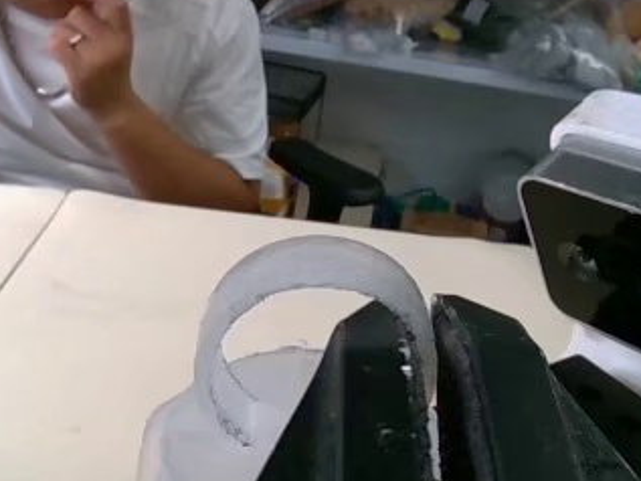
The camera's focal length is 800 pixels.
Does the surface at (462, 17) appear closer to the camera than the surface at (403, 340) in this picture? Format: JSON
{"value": false}
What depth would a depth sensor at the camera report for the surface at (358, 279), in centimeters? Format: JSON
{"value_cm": 10.1}
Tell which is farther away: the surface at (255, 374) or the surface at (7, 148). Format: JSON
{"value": "surface at (7, 148)"}
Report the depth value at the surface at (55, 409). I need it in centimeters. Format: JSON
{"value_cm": 40.2}
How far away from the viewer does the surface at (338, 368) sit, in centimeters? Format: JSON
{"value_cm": 7.8}
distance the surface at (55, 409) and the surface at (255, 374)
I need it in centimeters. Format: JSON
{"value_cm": 33.5}
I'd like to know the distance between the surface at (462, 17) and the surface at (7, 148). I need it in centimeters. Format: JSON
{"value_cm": 96.4}
